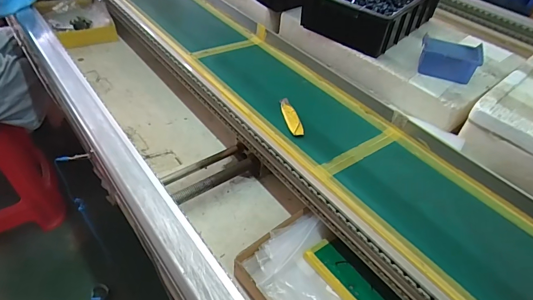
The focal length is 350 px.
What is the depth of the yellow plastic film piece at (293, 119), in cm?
60.6
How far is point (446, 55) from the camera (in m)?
0.63
